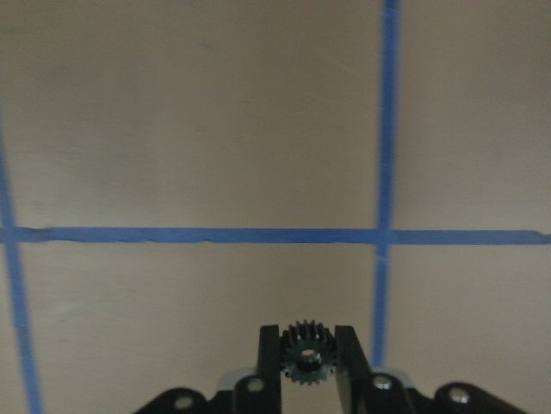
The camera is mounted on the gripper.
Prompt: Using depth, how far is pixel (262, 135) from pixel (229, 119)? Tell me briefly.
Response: Pixel (262, 135) and pixel (229, 119) are 0.9 in apart.

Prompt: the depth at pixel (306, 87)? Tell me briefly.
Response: Seen from the camera, pixel (306, 87) lies at a depth of 9.6 in.

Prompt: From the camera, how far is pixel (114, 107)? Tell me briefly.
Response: Relative to the camera, pixel (114, 107) sits at a depth of 9.5 in.

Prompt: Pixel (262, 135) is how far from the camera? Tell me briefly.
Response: The depth of pixel (262, 135) is 9.8 in.

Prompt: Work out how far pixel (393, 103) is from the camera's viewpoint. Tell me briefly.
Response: Looking through the camera, pixel (393, 103) is about 9.8 in away.

